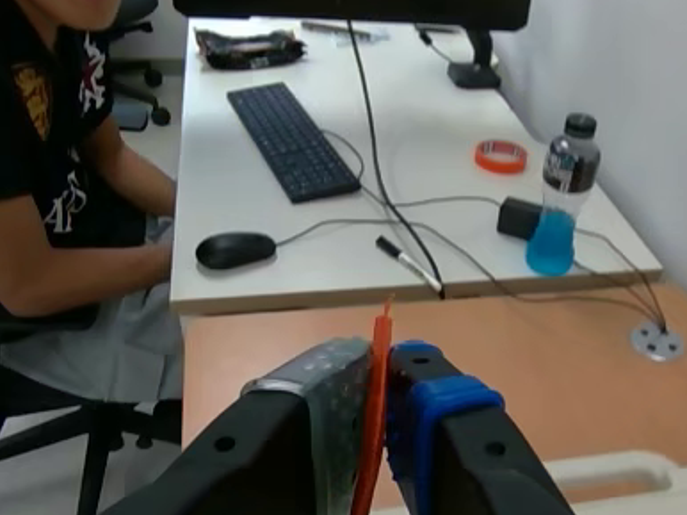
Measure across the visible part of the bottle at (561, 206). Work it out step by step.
Real span ~ 22.2 cm
Edge pixels: (545, 273), (584, 115)
Apparent span = sqrt((584 - 545)**2 + (273 - 115)**2) = 163 px
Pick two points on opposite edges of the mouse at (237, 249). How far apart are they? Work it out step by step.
Real span ~ 10.1 cm
Edge pixels: (196, 255), (274, 245)
Apparent span = sqrt((274 - 196)**2 + (255 - 245)**2) = 79 px
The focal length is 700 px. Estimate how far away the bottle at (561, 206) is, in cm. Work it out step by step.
Distance = focal length * real span / apparent span = 700 * 22.2 / 163 = 95.3 cm
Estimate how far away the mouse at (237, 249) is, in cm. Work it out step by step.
Distance = focal length * real span / apparent span = 700 * 10.1 / 79 = 89.5 cm
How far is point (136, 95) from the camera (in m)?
2.651
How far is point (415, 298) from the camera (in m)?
0.939
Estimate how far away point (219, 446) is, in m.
0.089
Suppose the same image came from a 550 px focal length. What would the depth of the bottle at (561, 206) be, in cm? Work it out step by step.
Distance = focal length * real span / apparent span = 550 * 22.2 / 163 = 74.9 cm
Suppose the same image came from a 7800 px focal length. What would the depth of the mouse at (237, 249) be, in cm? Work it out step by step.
Distance = focal length * real span / apparent span = 7800 * 10.1 / 79 = 997.2 cm
